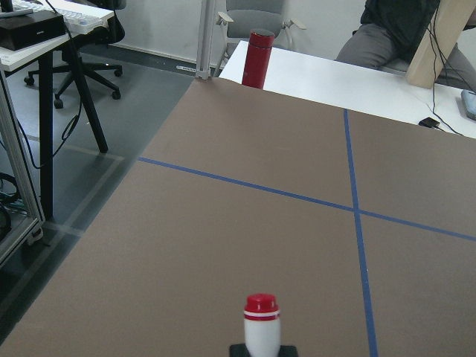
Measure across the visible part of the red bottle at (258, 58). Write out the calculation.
Physical size ≈ 6.2 cm
Edge pixels: (246, 56), (268, 61)
Apparent size = √((268 − 246)² + (61 − 56)²) = 23 px
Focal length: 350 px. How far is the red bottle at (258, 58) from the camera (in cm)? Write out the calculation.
Distance = focal length × physical size / apparent size = 350 × 6.2 / 23 = 94.3 cm
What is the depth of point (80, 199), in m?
1.642
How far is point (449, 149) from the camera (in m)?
0.813
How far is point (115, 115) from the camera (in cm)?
221.8
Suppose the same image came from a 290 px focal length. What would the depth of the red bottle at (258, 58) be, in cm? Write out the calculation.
Distance = focal length × physical size / apparent size = 290 × 6.2 / 23 = 78.2 cm
